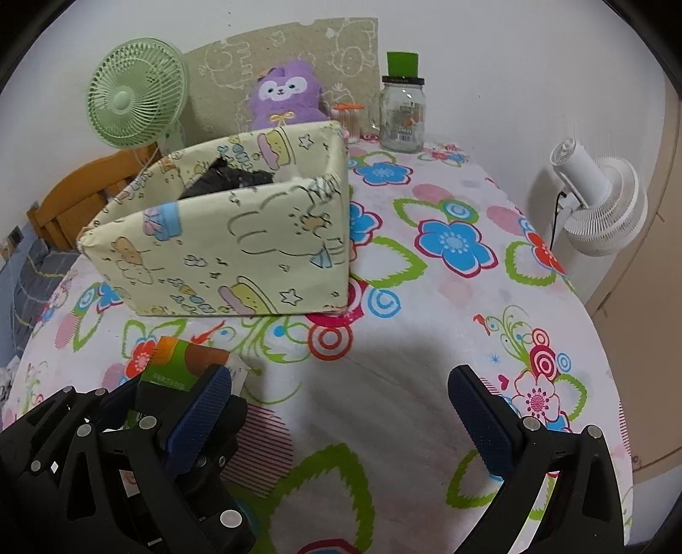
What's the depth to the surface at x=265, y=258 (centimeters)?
14 cm.
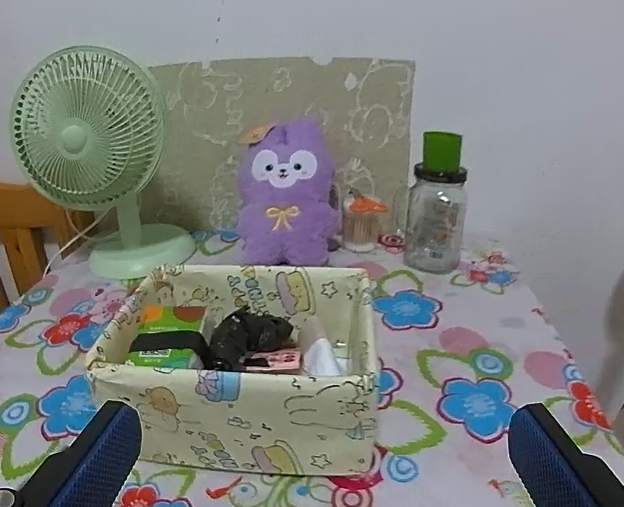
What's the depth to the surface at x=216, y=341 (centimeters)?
33 cm.
